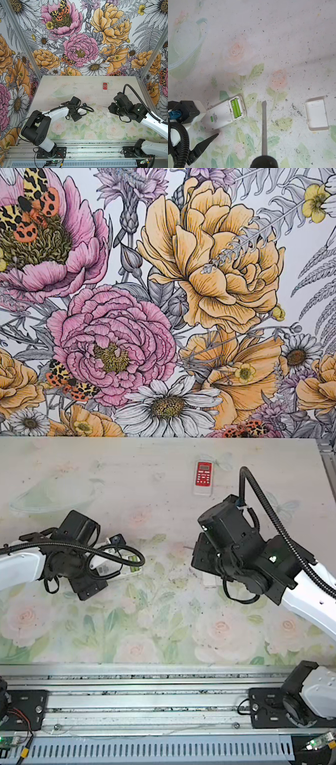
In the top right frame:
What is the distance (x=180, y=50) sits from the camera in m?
0.519

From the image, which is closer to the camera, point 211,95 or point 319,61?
point 319,61

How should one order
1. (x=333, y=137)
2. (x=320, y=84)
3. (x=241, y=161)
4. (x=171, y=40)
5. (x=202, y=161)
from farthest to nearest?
(x=171, y=40) > (x=202, y=161) > (x=241, y=161) > (x=320, y=84) > (x=333, y=137)

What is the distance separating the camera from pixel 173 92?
50.4cm

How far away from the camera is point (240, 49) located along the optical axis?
1.229ft

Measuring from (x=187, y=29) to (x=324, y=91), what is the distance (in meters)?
0.492

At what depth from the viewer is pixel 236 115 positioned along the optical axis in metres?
0.327

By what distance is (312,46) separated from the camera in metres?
0.275

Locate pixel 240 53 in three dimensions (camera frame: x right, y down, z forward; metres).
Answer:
(-0.029, -0.075, 0.373)

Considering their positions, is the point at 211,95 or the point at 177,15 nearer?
the point at 211,95

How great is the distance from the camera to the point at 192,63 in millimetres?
471

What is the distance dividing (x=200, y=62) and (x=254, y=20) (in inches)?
8.37

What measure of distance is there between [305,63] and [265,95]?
111 mm

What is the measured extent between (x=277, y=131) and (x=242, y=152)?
109 mm

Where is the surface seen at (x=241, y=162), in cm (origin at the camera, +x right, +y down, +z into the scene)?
(-2.6, 18.5, 31.2)

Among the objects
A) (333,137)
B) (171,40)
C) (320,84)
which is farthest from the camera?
(171,40)

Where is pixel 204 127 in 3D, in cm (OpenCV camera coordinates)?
(-13.8, 12.1, 38.7)

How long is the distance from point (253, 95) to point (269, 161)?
9.63 inches

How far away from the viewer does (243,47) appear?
1.213ft

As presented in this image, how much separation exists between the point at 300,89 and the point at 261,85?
0.311 feet

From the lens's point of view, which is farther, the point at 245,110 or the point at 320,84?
the point at 245,110

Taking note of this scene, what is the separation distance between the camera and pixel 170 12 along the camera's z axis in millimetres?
590

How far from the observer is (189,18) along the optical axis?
1.701ft
